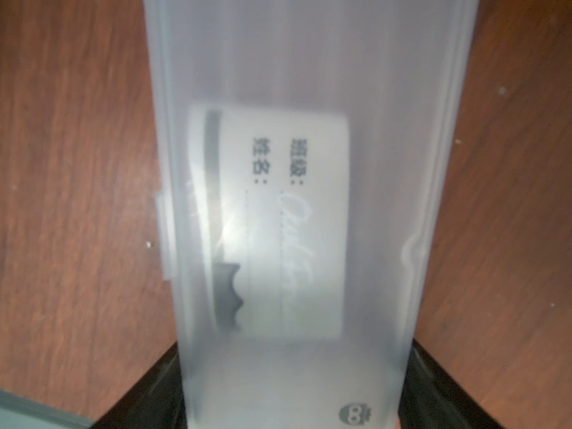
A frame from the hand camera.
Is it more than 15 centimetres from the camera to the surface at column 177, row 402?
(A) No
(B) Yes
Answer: A
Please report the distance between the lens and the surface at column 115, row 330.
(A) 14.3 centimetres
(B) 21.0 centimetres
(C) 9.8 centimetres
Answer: C
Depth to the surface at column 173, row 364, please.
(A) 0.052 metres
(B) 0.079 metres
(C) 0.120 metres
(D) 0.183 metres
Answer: B
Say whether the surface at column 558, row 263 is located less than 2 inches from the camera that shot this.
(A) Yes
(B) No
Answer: B
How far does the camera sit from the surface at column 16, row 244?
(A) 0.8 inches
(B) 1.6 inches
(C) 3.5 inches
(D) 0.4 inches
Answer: C
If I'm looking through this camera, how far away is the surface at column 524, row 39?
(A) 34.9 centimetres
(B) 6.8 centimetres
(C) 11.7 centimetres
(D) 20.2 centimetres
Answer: B
